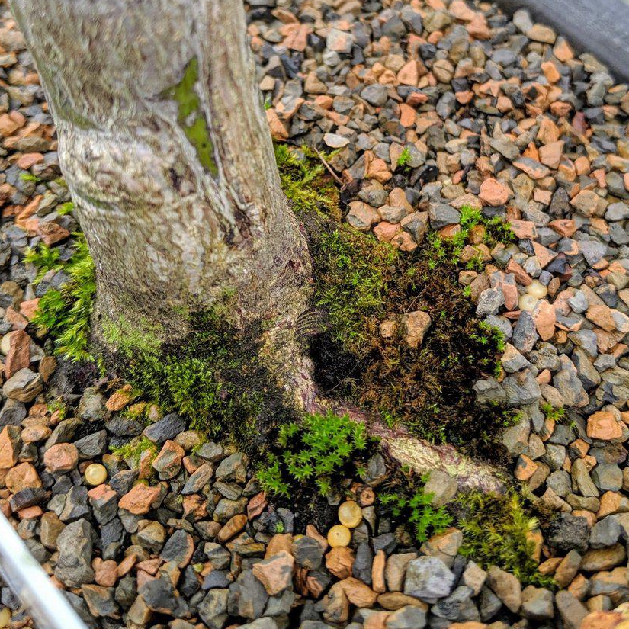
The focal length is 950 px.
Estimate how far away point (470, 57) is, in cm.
21.2
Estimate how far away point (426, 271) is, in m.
0.177
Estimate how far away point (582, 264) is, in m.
0.185
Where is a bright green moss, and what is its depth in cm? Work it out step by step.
Position in the image: (201, 375)
Edge pixels: (106, 328), (280, 413)
Size in the image = sqrt((280 - 106)**2 + (413 - 328)**2) = 194 px
True size ~ 3.3 cm
Distance = focal length * true size / size in the image = 950 * 3.3 / 194 = 16.2 cm
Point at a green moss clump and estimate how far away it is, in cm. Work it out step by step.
Position in the image: (390, 294)
Edge pixels: (282, 144), (482, 446)
Size in the image = sqrt((482 - 282)**2 + (446 - 144)**2) = 362 px
True size ~ 6.5 cm
Distance = focal length * true size / size in the image = 950 * 6.5 / 362 = 17.1 cm
